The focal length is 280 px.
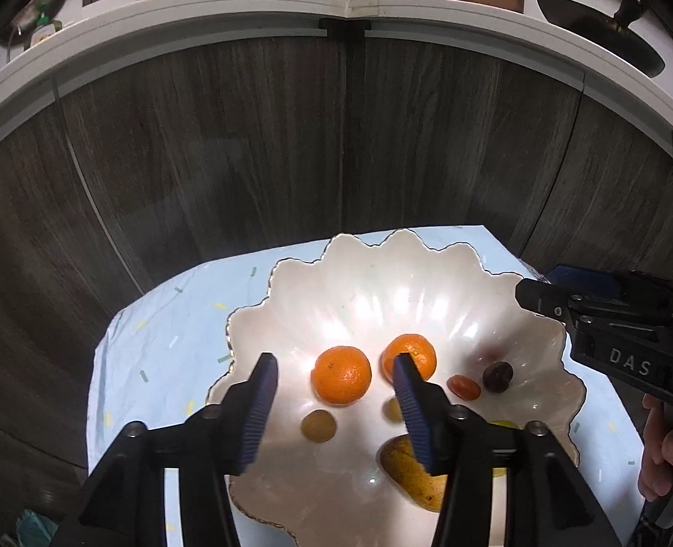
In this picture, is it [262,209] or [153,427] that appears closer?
[153,427]

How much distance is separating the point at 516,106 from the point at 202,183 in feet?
1.445

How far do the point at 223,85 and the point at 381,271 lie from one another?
303 mm

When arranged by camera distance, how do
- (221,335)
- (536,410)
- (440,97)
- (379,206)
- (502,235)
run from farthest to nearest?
(379,206), (502,235), (440,97), (221,335), (536,410)

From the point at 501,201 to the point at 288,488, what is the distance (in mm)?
446

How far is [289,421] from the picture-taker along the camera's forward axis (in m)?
0.189

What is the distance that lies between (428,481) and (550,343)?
0.160 m

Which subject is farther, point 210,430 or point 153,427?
point 153,427

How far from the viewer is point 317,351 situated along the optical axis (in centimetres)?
23.6

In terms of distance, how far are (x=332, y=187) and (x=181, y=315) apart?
0.407m

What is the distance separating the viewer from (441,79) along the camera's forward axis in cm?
31.8

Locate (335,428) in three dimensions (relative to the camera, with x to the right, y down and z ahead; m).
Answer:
(0.000, 0.115, 0.185)

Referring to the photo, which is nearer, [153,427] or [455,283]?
[153,427]

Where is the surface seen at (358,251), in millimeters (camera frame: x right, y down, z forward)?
(20, -20, 258)

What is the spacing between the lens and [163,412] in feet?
0.626

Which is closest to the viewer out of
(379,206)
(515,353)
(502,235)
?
(515,353)

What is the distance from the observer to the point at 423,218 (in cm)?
49.5

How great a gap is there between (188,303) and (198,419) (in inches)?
9.75

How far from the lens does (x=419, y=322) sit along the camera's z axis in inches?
10.30

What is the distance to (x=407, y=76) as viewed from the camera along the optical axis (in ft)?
1.144

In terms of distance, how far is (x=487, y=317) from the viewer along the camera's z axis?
0.242m

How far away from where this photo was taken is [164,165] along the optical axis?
0.903 ft

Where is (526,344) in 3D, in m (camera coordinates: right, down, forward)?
(0.177, 0.063, 0.209)
